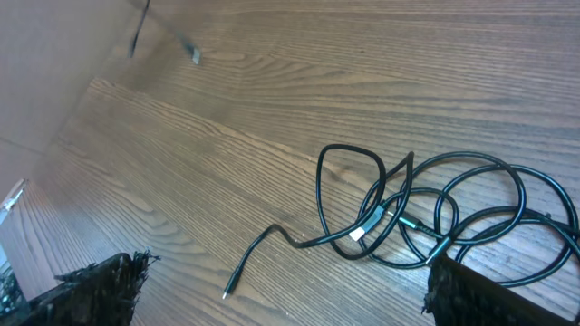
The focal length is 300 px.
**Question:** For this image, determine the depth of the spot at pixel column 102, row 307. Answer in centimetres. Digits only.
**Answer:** 7.6

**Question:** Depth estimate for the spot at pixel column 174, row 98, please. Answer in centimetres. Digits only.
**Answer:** 52.8

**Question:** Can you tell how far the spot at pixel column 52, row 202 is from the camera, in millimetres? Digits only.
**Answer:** 604

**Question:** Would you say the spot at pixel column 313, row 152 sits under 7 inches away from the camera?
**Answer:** no

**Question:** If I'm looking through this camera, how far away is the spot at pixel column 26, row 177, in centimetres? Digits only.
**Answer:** 69.0

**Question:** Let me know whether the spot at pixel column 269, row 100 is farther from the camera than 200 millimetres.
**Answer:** yes

